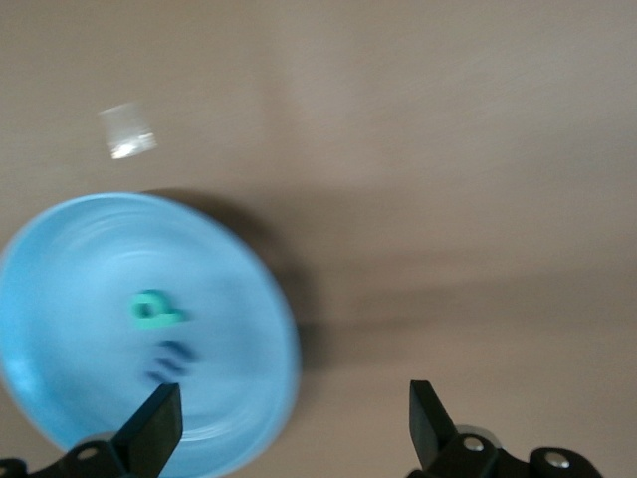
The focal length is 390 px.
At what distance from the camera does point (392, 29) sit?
0.20 meters

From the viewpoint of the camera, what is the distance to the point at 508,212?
21.8 cm

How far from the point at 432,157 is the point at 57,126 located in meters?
0.23

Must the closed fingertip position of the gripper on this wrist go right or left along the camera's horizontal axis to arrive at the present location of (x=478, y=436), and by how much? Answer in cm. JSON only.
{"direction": "right", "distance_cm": 5.4}

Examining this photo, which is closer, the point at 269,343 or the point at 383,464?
the point at 269,343

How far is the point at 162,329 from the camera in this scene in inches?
9.97

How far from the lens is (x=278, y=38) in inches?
8.29

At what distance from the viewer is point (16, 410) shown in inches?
11.38

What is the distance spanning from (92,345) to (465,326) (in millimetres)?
247

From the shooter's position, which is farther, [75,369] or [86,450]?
[75,369]

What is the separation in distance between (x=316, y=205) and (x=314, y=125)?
0.04 m

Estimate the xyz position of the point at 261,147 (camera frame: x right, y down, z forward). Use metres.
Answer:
(-0.035, -0.056, 0.225)

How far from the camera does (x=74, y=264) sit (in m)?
0.24

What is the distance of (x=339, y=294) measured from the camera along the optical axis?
0.787 ft

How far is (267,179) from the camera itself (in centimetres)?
22.8

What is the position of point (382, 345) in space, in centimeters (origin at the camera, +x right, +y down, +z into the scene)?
(3.9, 6.5, 24.5)

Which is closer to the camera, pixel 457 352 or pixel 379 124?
pixel 379 124

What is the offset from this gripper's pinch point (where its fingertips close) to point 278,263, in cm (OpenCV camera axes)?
(-1.7, -5.0, 7.5)

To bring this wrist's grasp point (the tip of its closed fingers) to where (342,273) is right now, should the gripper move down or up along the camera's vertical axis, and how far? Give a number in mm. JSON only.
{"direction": "up", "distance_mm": 44}

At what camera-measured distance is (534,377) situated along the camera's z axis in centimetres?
23.9

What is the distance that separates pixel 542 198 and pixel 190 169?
20.5cm

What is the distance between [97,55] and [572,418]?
365 mm

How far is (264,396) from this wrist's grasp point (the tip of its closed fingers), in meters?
0.10

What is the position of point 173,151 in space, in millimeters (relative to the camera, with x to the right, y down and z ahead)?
(-89, -55, 231)

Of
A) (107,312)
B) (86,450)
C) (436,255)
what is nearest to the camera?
(86,450)

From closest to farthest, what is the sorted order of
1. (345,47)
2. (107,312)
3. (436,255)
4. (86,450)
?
(86,450) < (345,47) < (436,255) < (107,312)

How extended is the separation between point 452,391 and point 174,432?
0.18 metres
